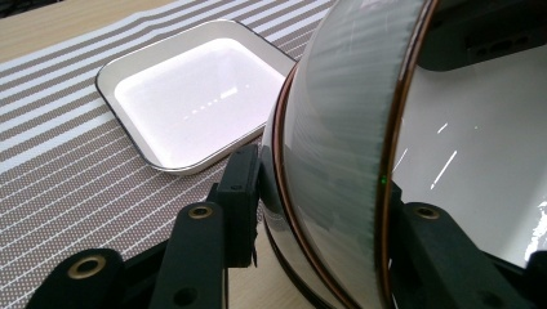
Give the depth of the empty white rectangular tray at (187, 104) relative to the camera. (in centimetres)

24.4 centimetres

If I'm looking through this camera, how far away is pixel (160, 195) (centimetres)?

19.6 centimetres

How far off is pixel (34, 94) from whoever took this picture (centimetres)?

25.6 centimetres

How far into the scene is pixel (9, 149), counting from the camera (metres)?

0.219 metres

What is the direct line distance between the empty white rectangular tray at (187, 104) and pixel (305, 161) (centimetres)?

19.9 centimetres

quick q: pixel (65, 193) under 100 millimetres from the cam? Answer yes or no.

no

